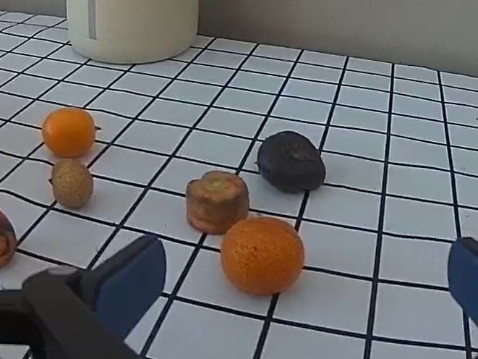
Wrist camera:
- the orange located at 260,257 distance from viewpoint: 23.9 cm
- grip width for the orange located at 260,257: 3.9 cm
